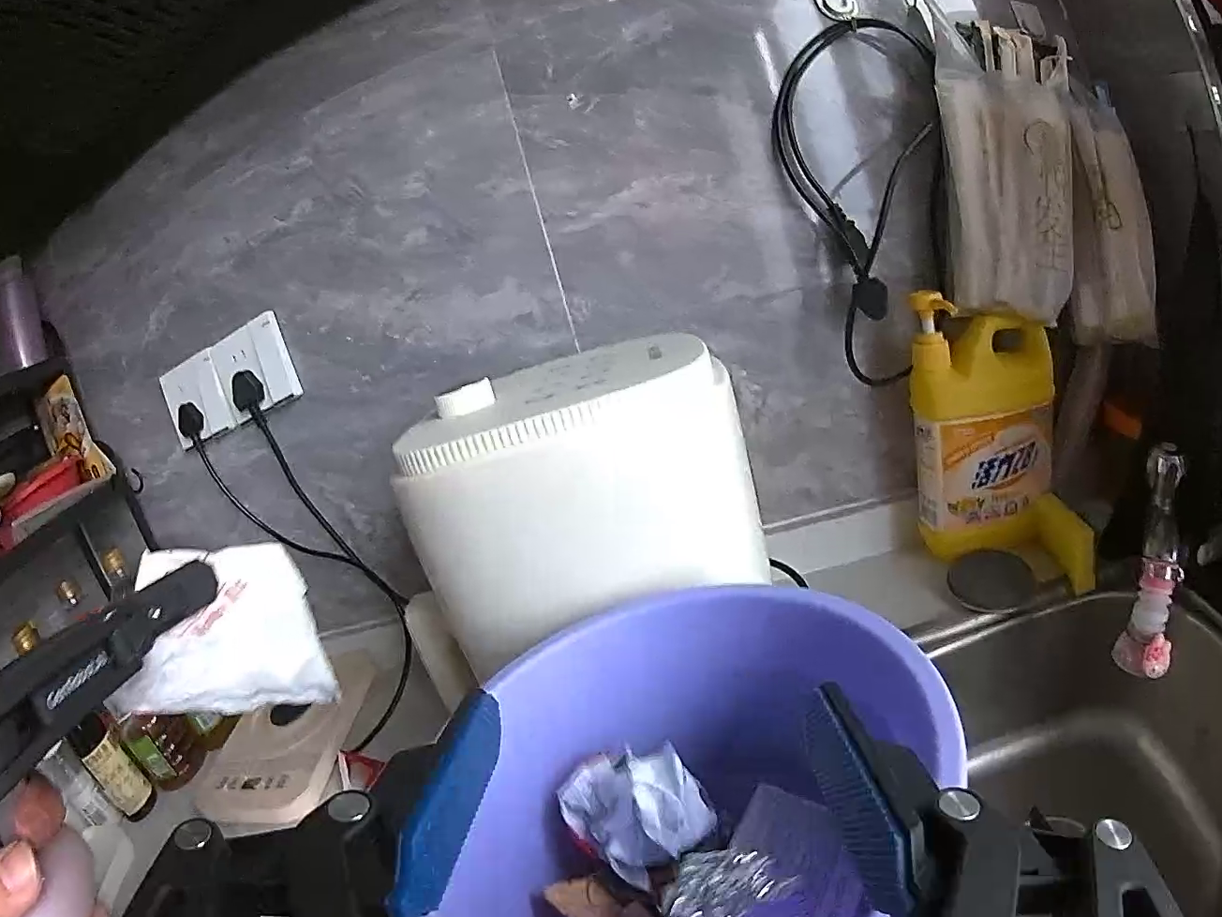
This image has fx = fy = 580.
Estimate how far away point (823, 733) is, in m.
0.101
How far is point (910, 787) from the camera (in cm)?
7.7
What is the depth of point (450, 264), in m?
0.418
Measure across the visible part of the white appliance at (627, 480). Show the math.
Actual size ≈ 18.5 cm
Edges: (416, 554), (744, 440)
Apparent size = √((744 − 416)² + (554 − 440)²) = 347 px
